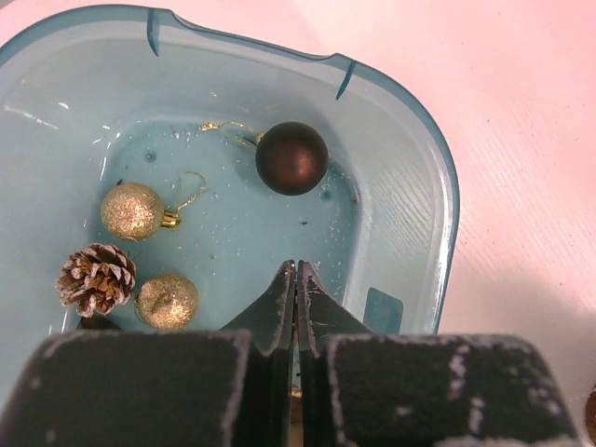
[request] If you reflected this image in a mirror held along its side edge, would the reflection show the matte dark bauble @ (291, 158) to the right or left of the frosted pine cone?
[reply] left
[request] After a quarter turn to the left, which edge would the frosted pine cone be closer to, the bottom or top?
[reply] bottom
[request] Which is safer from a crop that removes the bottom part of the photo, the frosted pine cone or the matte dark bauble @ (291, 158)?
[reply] the matte dark bauble
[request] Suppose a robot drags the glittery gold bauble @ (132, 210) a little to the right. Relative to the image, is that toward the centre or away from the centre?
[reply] toward the centre
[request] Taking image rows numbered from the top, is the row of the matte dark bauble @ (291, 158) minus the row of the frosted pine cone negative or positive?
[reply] negative
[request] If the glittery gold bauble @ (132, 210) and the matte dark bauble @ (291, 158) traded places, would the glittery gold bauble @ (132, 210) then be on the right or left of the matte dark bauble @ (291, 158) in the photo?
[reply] right
